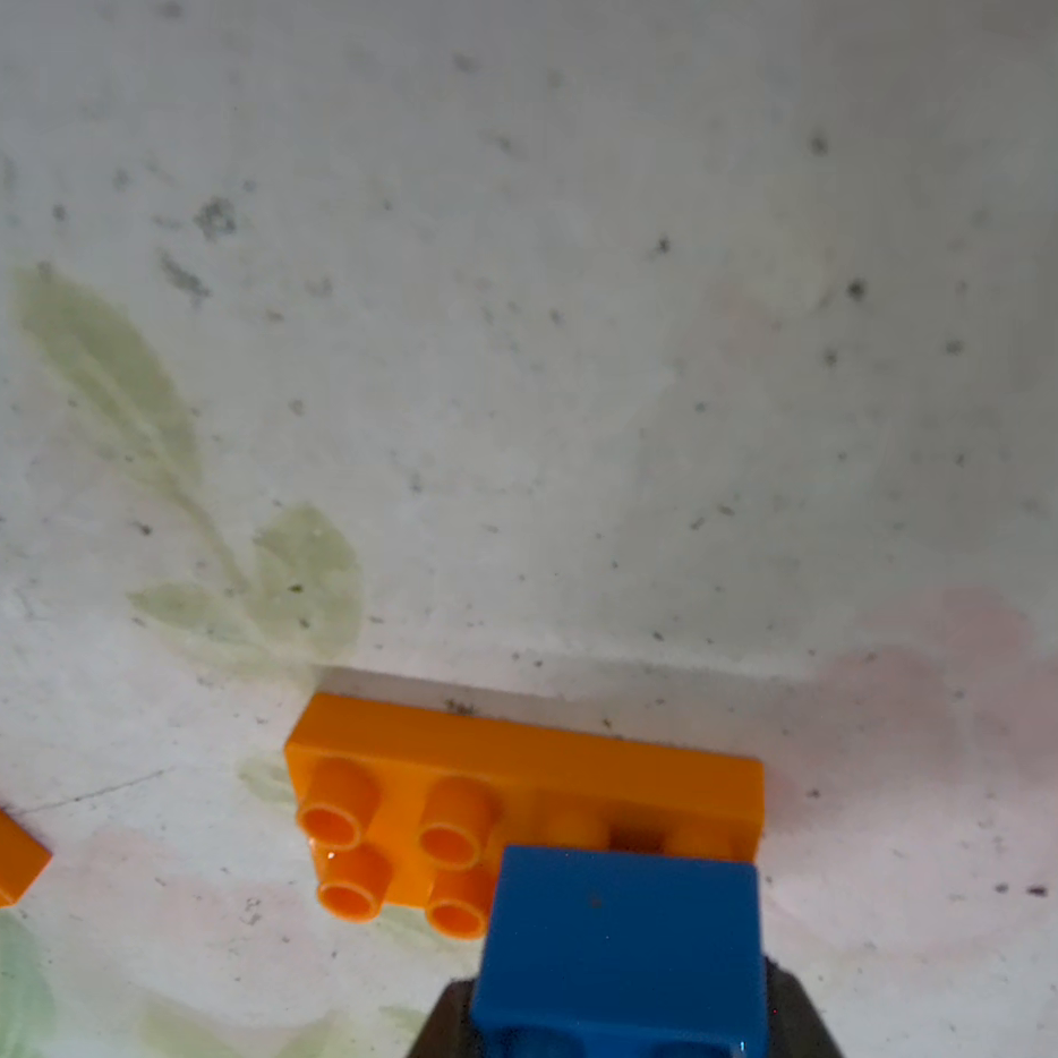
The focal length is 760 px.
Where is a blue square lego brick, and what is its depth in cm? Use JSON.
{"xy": [623, 1017], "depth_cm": 8.1}
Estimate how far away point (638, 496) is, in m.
0.083
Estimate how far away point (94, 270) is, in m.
0.078
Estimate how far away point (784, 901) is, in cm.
12.0
